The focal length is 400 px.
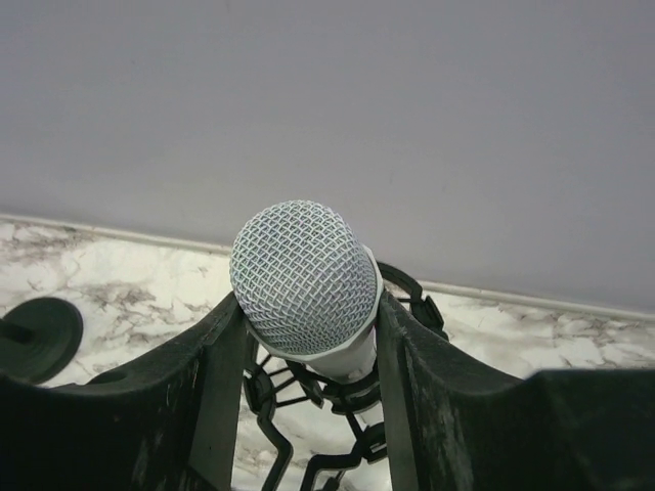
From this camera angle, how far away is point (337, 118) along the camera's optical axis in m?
0.301

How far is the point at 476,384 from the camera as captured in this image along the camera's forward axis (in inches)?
2.57

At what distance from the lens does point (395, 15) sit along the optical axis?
0.223 m

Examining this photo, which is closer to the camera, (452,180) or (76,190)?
(452,180)

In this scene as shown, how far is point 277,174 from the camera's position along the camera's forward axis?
378 millimetres

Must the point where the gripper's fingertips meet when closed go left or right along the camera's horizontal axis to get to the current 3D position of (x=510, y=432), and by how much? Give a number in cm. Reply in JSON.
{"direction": "right", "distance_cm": 2.6}

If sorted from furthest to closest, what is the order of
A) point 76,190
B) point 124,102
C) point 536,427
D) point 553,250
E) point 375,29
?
point 76,190, point 553,250, point 124,102, point 375,29, point 536,427

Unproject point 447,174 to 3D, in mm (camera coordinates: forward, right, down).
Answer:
(330, 97, -60)

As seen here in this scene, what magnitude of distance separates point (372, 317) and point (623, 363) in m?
0.431

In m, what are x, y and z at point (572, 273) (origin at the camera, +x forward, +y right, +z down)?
(0.422, 0.257, 0.028)

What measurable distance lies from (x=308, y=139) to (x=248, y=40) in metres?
0.092

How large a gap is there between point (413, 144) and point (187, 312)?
1.111 feet

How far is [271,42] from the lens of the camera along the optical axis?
0.833 ft

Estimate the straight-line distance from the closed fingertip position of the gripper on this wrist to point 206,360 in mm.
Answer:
66

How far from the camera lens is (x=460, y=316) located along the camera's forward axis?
1.519 feet

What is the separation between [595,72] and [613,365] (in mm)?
336

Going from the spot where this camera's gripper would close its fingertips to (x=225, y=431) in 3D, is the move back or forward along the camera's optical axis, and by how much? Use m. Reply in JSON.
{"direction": "back", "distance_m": 0.047}

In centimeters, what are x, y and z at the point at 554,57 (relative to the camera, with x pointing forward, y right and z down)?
(22.5, 12.7, -10.8)

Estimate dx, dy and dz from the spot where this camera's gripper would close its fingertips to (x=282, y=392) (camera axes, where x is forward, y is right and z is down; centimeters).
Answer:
(28.7, -4.5, 13.8)

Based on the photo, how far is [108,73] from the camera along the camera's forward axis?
305mm

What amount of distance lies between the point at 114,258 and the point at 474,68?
49.4 centimetres

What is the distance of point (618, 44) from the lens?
21.2 centimetres

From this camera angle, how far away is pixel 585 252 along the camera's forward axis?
0.385 metres

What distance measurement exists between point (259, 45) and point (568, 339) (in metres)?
0.428

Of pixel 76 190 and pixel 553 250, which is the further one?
pixel 76 190

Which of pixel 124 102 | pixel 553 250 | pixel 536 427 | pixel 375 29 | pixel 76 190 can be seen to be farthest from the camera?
pixel 76 190
